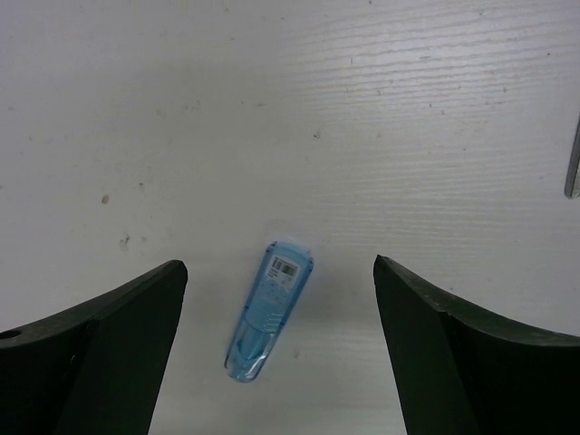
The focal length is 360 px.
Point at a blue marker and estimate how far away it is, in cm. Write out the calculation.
Location: (286, 265)
Endpoints: (244, 304), (286, 321)
Apparent span = √((286 − 244)² + (321 − 304)²) = 45 px
Actual span ≈ 2.5 cm
Distance from the camera = focal length × actual span / apparent span = 360 × 2.5 / 45 = 20.0 cm
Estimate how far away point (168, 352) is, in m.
0.128
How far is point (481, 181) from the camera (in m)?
0.184
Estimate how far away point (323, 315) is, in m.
0.201
